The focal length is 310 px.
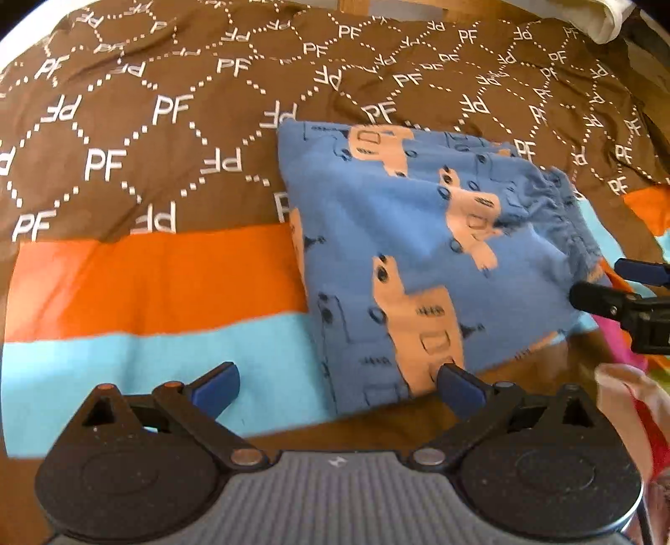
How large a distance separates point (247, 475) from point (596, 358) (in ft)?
0.782

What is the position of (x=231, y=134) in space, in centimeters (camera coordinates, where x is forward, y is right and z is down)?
(22.9, -9.6, -13.0)

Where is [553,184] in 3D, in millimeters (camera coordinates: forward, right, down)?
(224, 187, -93)

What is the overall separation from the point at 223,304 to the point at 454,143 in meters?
0.236

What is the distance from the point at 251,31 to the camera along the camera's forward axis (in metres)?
0.281

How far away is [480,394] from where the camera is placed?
0.314 ft

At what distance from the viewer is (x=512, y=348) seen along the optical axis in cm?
16.4

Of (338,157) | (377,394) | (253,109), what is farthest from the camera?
(253,109)

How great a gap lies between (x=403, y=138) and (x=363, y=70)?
15.8cm

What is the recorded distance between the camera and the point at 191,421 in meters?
0.071

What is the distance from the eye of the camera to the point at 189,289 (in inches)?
6.95

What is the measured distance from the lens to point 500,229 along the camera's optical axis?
0.675ft

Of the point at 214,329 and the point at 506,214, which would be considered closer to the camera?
the point at 214,329

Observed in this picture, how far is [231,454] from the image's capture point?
0.060 m

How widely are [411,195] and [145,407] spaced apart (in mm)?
180

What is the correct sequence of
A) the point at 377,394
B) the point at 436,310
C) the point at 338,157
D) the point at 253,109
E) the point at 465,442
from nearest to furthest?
1. the point at 465,442
2. the point at 377,394
3. the point at 436,310
4. the point at 338,157
5. the point at 253,109

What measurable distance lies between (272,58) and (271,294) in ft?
0.940

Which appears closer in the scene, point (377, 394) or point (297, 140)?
point (377, 394)

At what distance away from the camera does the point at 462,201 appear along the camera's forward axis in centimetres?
19.5

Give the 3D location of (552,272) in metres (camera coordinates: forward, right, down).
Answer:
(0.189, 0.149, -0.011)

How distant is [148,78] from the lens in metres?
0.191

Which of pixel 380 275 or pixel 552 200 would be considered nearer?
pixel 380 275

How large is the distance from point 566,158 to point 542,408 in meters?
0.371
